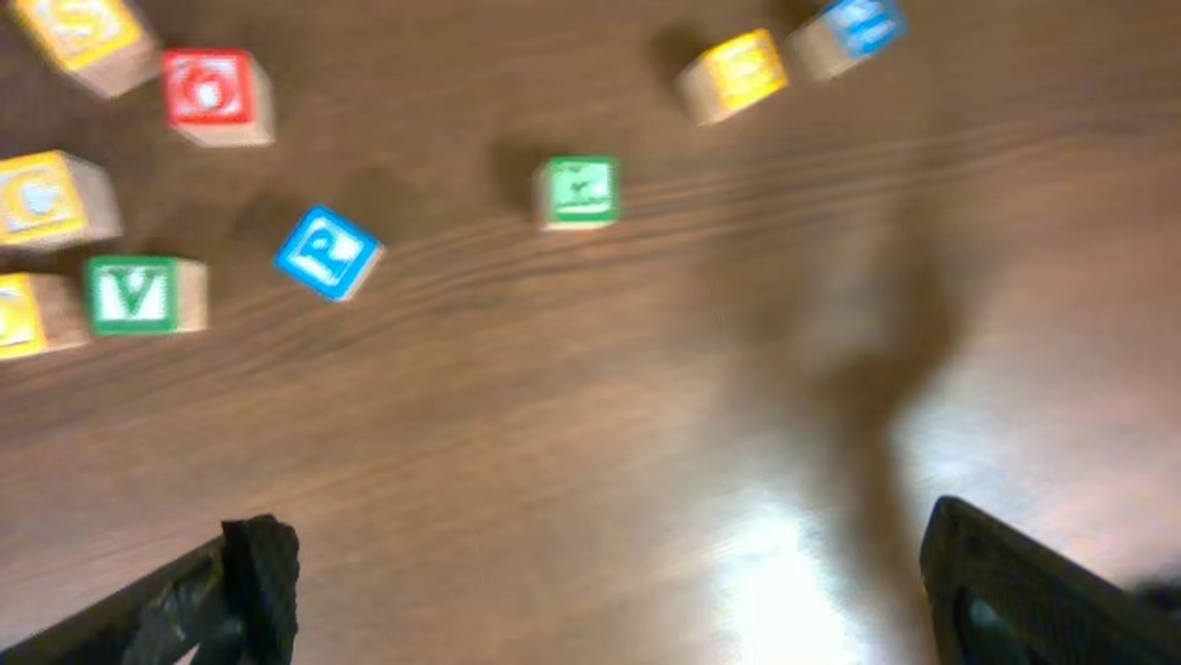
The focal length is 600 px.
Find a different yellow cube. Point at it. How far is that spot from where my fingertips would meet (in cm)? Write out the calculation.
Where the fingertips would meet: pixel (585, 546), depth: about 9.5 cm
Different yellow cube: pixel (735, 74), depth: about 29.3 cm
Ahead = object depth - fingertip depth = 29.3 - 9.5 = 19.8 cm
Right of the fingertips: about 7.2 cm
Down from the fingertips: about -16.1 cm
Straight-line distance = sqrt(ahead^2 + right^2 + down^2) = sqrt(19.8^2 + 7.2^2 + (-16.1)^2) = 26.5 cm
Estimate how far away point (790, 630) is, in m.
0.346
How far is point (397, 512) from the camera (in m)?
0.292
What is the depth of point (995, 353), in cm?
37.3
